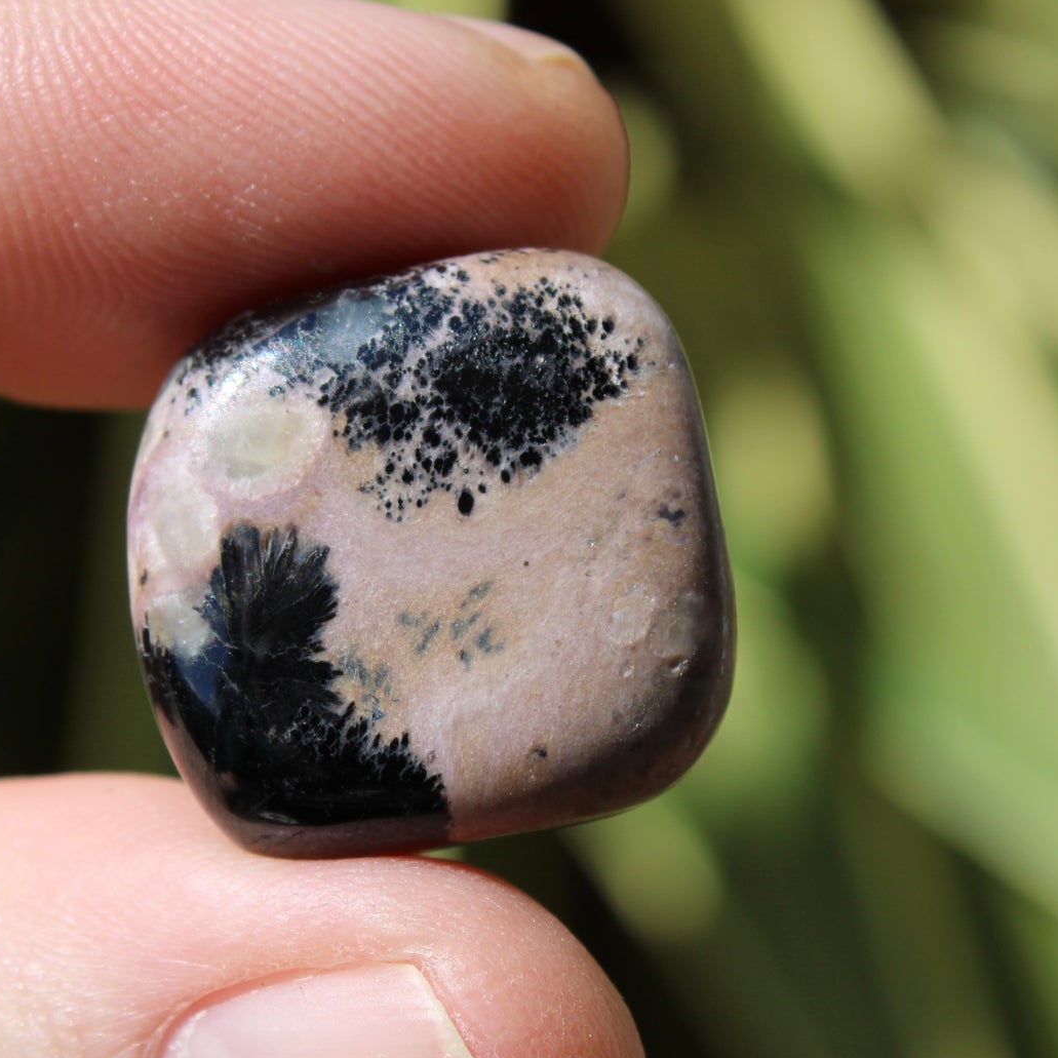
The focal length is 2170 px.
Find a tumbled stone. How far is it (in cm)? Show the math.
Location: (431, 557)
Endpoints: (173, 752), (684, 370)
Size in pixels = sqrt((684 - 173)^2 + (752 - 370)^2) = 638 px
True size: about 2.3 cm
Distance from the camera = focal length * true size / size in pixels = 2170 * 2.3 / 638 = 7.8 cm
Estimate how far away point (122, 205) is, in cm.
8.7
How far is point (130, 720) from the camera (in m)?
0.113
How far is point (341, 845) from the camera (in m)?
0.079
